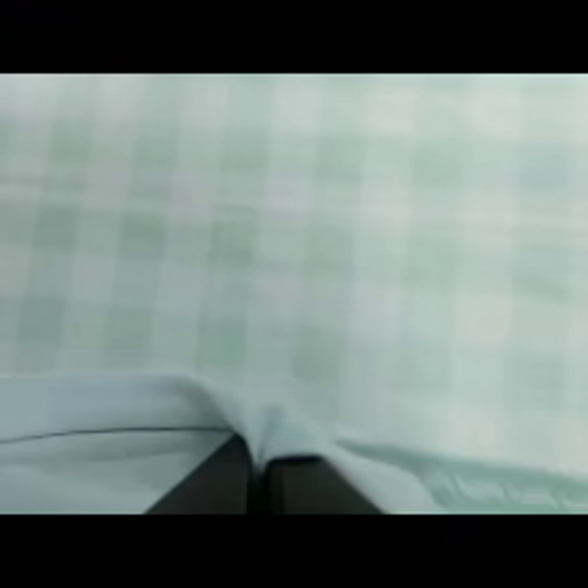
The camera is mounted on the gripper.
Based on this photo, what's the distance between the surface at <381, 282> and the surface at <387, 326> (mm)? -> 36 mm
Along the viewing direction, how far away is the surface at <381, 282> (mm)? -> 476 mm
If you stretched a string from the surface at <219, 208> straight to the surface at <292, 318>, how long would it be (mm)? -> 114 mm
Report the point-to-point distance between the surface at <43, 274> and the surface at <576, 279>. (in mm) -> 430 mm
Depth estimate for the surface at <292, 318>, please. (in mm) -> 483 mm
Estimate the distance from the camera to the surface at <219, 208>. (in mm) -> 507 mm
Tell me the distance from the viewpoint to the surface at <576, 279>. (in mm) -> 454 mm
